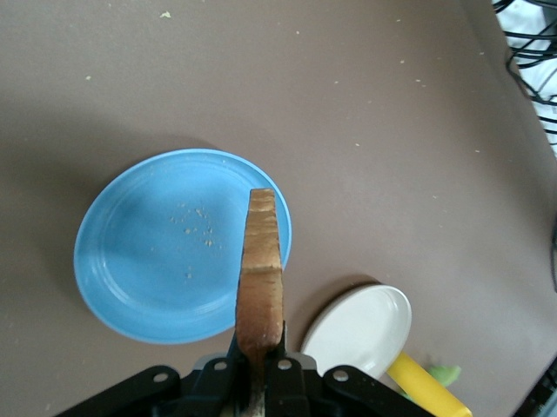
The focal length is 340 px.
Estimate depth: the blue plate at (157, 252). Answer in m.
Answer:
Approximately 0.310 m.
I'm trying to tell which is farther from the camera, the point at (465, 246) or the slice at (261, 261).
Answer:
The point at (465, 246).
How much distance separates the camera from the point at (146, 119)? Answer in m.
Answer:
Approximately 0.275 m.
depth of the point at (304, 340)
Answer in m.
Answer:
Approximately 0.459 m.
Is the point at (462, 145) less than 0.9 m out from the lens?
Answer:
Yes.
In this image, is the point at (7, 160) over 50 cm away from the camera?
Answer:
No.
